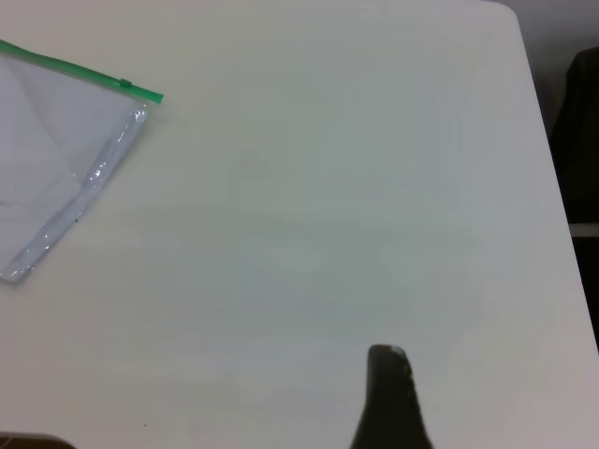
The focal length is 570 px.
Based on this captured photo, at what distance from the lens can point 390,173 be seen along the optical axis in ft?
1.87

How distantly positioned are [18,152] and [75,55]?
0.454 feet

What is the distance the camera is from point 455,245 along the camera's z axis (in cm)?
53.1

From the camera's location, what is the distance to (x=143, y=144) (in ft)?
1.89

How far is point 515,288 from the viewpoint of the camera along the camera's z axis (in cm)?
51.1

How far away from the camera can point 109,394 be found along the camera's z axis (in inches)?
17.75

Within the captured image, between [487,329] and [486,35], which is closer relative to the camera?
[487,329]

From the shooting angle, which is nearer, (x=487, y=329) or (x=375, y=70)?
(x=487, y=329)

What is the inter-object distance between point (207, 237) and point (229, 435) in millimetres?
177

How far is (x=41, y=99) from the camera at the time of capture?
0.60 metres

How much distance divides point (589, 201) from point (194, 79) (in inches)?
24.97

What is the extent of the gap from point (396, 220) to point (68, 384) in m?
0.32

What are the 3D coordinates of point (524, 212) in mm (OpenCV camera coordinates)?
(222, -16, 553)

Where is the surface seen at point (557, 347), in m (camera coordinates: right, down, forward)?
(0.222, 0.100, 0.485)

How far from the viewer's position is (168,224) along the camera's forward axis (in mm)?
531

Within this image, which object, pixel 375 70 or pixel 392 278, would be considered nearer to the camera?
pixel 392 278

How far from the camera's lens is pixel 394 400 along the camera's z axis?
0.10 m

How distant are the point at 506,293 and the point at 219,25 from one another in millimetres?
435

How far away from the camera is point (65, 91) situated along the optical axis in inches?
23.87

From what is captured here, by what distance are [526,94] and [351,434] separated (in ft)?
1.37

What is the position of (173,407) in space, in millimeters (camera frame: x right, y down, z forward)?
(-94, 139, 448)
